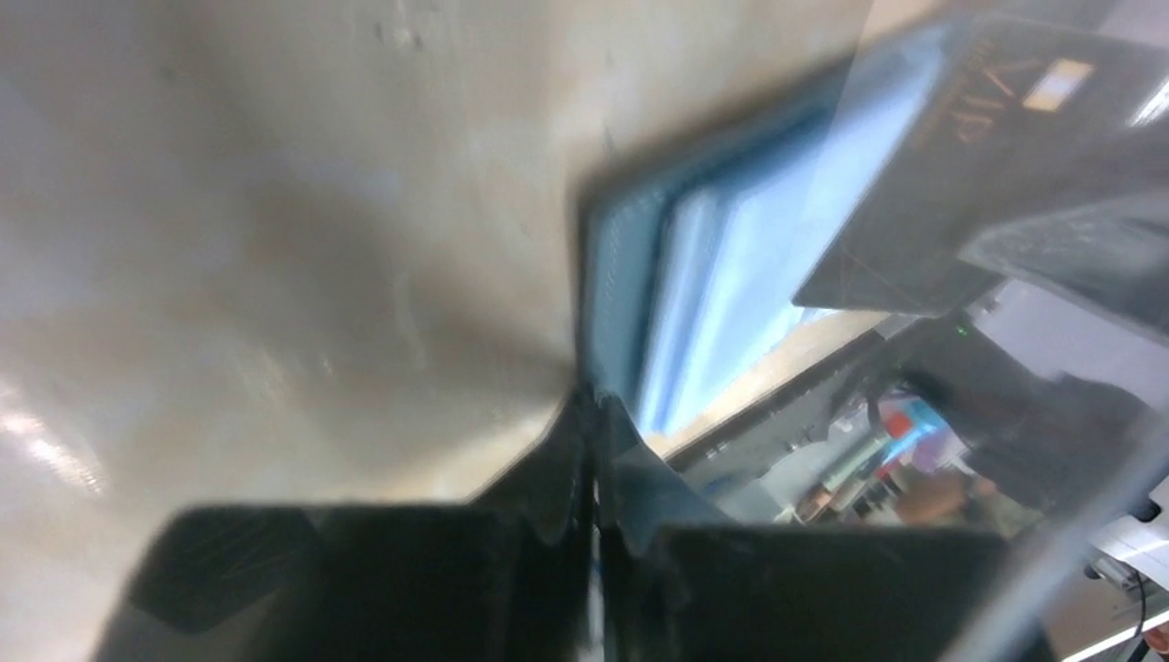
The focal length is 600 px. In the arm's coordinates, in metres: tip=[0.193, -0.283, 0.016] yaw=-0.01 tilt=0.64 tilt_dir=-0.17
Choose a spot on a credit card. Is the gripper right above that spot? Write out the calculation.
Credit card: at (951, 151)
Spot straight below the gripper: (579, 390)
Gap right in the picture ≈ 0.096 m
Gap up in the picture ≈ 0.044 m
Picture right, in the arm's axes = (cos(yaw), sin(yaw)) = (cos(-0.01), sin(-0.01)) = (1.000, -0.010)
Picture up, in the arm's axes = (-sin(yaw), cos(yaw)) = (0.010, 1.000)
Move = gap right · picture right + gap up · picture up = 0.096 · (1.000, -0.010) + 0.044 · (0.010, 1.000) = (0.096, 0.043) m
New position = tip + move = (0.193, -0.283) + (0.096, 0.043) = (0.289, -0.240) m
Distance to move = √(0.096² + 0.043²) = 0.105 m
Lined up (within 0.02 m)? 0.105 ≥ 0.02, so no
